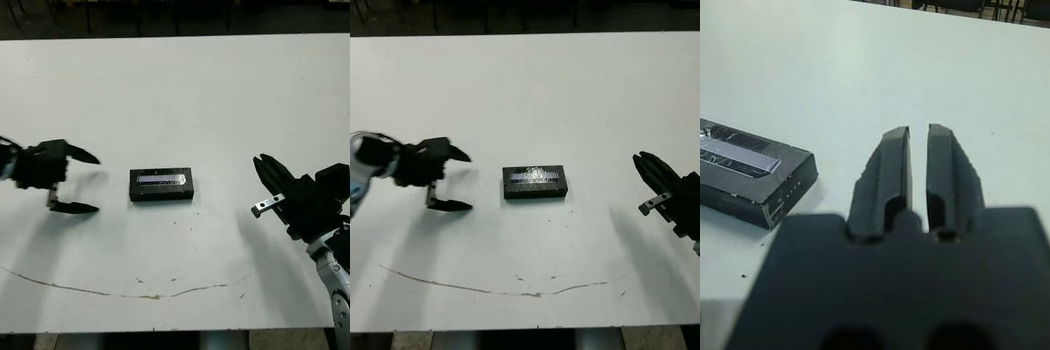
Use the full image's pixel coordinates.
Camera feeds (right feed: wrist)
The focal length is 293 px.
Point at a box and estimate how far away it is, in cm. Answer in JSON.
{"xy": [724, 169], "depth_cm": 19.9}
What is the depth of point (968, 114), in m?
0.325
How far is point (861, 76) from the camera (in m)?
0.389
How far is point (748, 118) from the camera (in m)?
0.296
